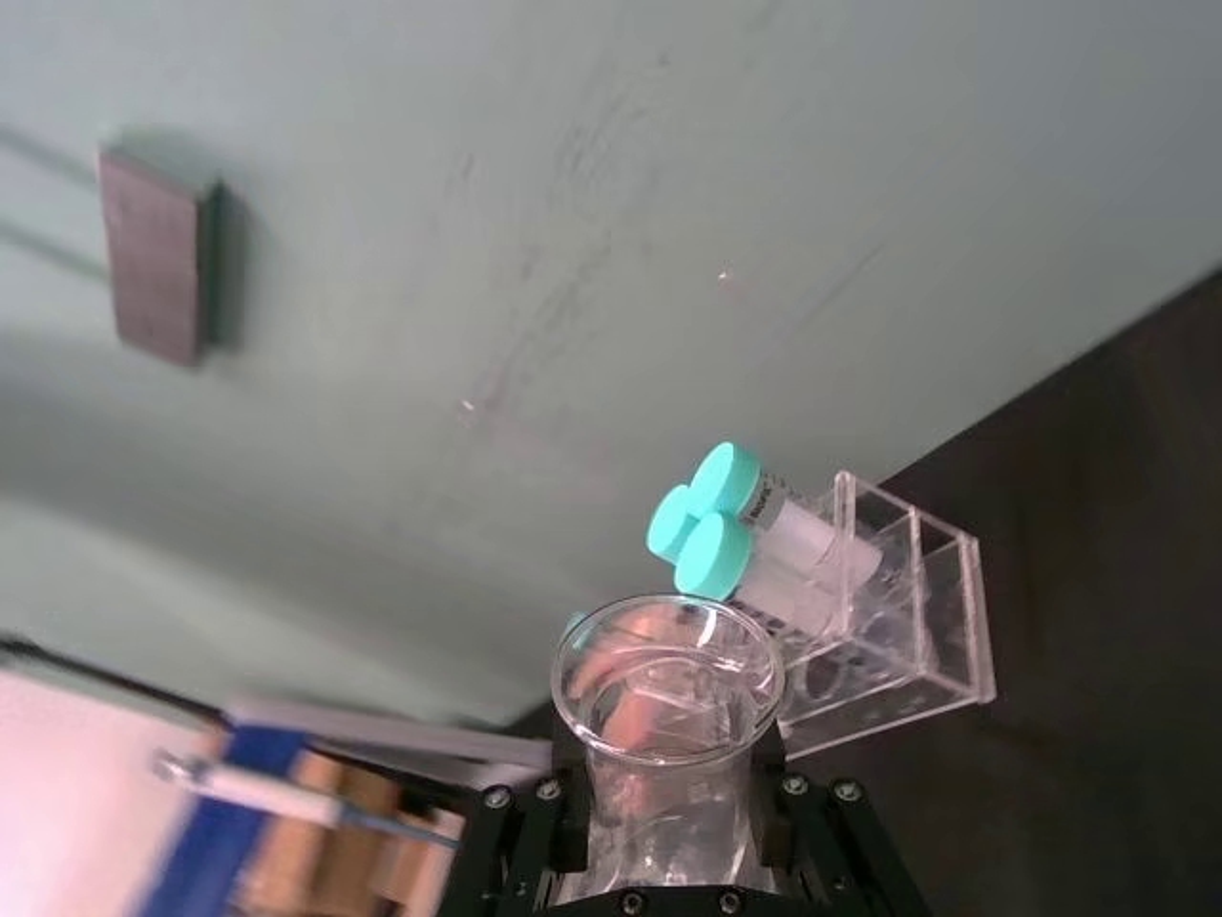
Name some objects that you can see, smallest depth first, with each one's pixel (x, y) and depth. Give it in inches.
tube with teal cap: [718, 560]; 10.6 in
tube with teal cap: [732, 480]; 11.4 in
tube with teal cap: [673, 522]; 12.7 in
wooden block: [159, 230]; 27.2 in
wooden block: [342, 887]; 66.8 in
wooden block: [401, 860]; 68.3 in

